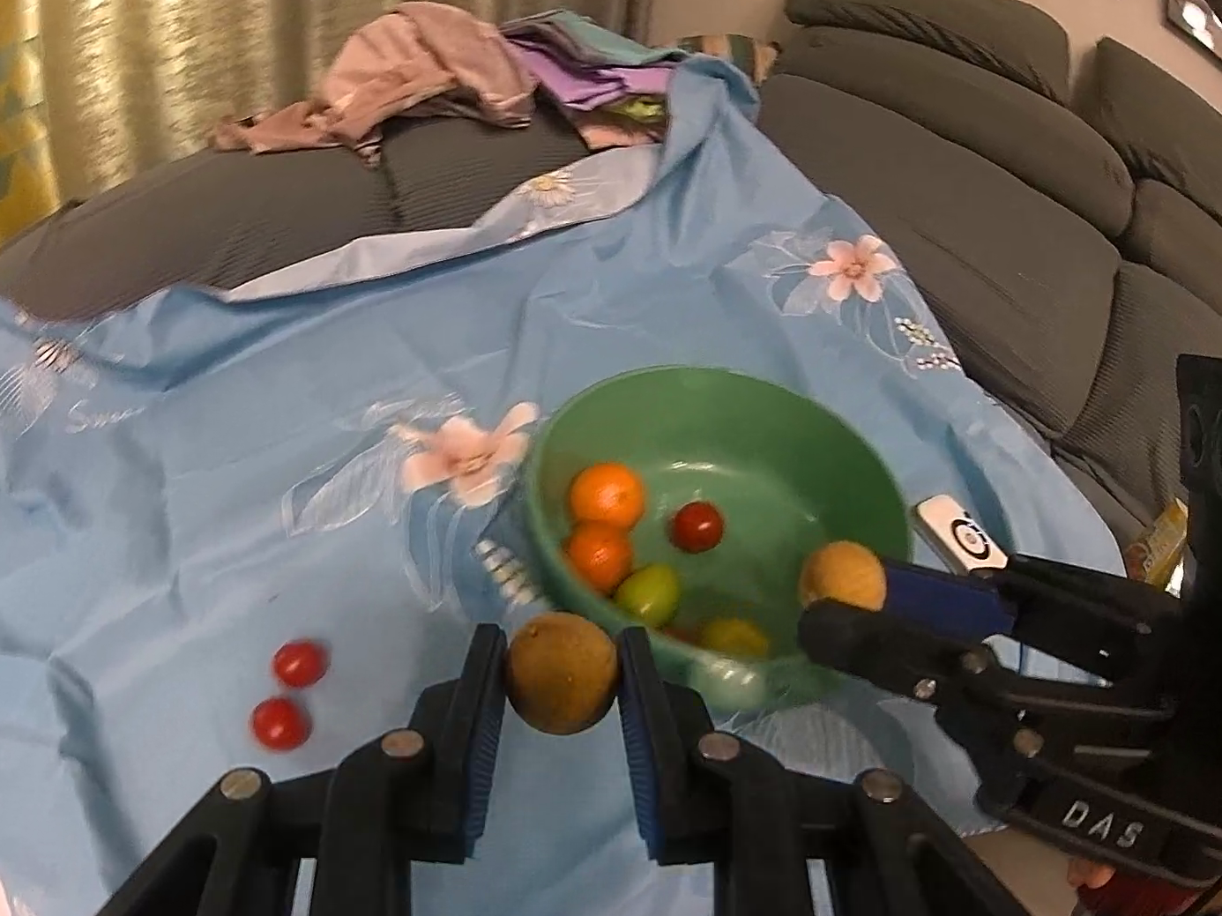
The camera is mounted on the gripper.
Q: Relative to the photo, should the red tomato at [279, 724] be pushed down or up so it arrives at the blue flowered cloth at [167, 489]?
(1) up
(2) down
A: 1
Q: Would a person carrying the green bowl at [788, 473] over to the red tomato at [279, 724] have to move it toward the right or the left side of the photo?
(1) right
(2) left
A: 2
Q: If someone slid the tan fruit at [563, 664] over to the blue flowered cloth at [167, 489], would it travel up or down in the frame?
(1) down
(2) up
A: 2
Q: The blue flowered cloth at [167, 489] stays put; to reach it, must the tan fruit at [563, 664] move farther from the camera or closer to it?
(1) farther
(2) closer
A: 1
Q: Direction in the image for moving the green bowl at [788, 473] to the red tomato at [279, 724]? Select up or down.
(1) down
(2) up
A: 1
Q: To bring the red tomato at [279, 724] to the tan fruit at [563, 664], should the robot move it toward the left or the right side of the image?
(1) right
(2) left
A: 1
